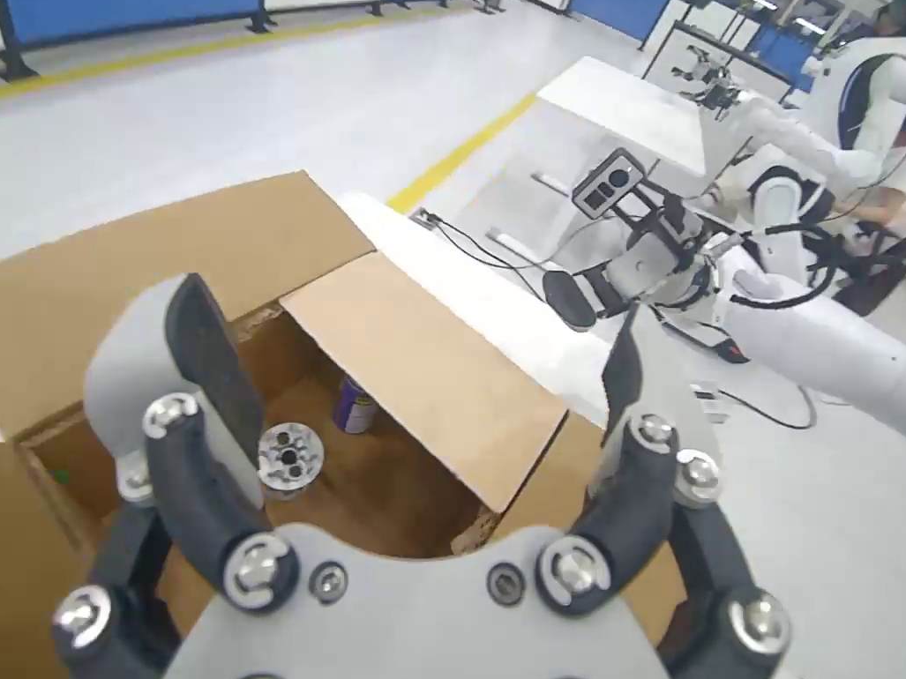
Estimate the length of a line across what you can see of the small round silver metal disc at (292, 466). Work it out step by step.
Physical size ≈ 6.7 cm
Edge pixels: (292, 422), (292, 496)
Size in the image = 496 − 422 = 74 px
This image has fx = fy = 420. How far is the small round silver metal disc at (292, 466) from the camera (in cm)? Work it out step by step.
Distance = focal length × physical size / size in the image = 420 × 6.7 / 74 = 38.0 cm
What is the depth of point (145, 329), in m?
0.085
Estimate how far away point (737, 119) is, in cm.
113.6
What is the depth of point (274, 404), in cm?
44.1
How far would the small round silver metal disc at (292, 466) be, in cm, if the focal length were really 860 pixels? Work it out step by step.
Distance = focal length × physical size / size in the image = 860 × 6.7 / 74 = 77.9 cm
